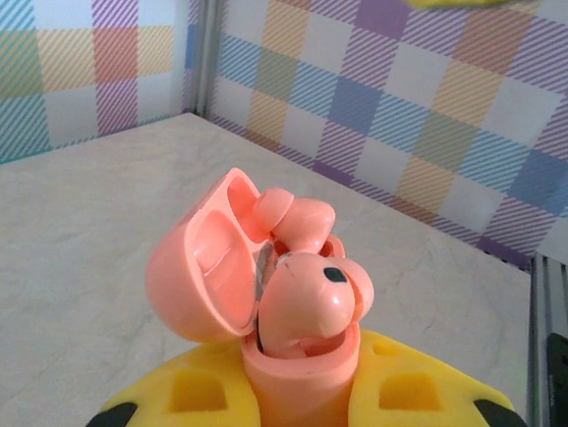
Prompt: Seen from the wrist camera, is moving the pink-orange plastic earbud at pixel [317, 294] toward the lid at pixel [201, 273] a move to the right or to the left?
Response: left

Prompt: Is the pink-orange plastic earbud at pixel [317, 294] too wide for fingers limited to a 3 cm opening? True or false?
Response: False.

